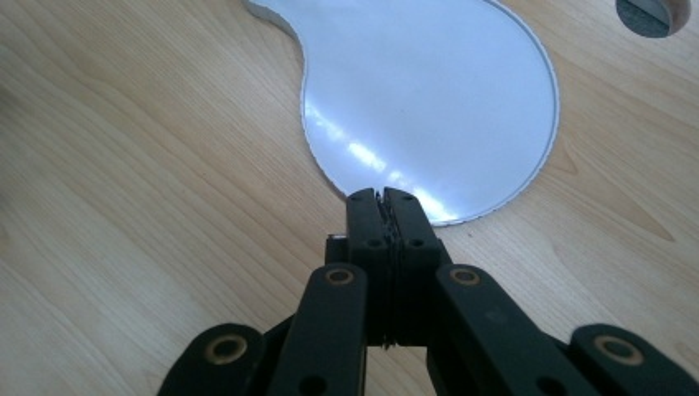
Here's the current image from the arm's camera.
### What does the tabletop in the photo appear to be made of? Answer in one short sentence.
The tabletop appears to be made of wood or a wood-look laminate.

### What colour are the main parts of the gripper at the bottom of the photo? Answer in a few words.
Mostly black

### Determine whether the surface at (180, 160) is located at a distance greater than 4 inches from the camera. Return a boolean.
True

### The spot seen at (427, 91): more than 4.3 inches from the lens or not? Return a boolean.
True

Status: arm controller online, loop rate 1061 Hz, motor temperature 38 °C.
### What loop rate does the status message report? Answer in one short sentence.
The reported loop rate is 1061 Hz.

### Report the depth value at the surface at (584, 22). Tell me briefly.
The depth is 10 inches.

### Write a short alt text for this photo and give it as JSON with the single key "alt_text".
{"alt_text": "A black gripper reaching towards a shiny, pale, curved flat object on a wood-grain table"}

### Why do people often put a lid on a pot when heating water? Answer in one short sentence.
A lid keeps heat in so the water boils faster.

